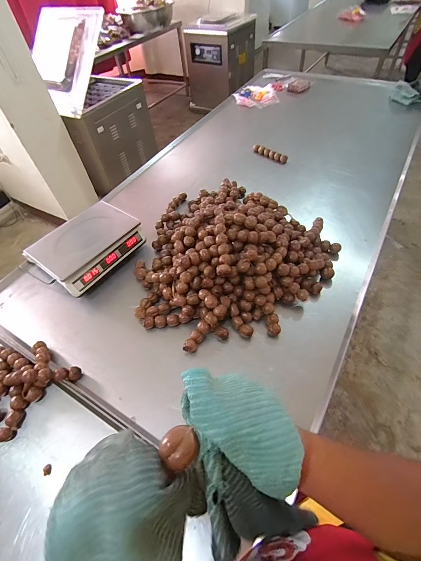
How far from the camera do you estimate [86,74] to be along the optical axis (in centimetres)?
185.5

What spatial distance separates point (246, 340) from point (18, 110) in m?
2.01

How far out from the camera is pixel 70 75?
76.16 inches

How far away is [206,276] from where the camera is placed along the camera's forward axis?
2.675ft

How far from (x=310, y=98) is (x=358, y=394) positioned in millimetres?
1800

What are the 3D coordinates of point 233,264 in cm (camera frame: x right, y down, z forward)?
(6.4, -4.4, 80.9)

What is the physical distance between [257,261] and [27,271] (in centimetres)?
82.1

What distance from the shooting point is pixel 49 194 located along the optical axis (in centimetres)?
216.8

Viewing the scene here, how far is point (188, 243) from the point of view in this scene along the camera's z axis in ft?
2.87

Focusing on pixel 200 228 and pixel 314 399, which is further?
pixel 200 228

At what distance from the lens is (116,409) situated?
0.71 meters

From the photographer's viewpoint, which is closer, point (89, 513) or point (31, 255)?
point (89, 513)

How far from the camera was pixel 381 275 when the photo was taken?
2165mm

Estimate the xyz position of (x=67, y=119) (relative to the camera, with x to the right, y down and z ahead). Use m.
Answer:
(-1.012, -1.139, 2.024)

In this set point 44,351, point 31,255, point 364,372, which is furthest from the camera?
point 364,372

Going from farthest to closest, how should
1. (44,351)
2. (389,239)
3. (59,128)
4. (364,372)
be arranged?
1. (389,239)
2. (59,128)
3. (364,372)
4. (44,351)

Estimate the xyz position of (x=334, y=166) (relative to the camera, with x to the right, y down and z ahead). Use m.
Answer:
(0.547, -0.504, 1.268)

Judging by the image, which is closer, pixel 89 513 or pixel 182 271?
pixel 89 513

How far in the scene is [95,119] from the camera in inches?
80.78

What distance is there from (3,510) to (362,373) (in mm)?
1626

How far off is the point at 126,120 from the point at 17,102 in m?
0.77

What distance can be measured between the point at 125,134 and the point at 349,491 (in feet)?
8.62

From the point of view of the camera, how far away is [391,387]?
1.54 meters
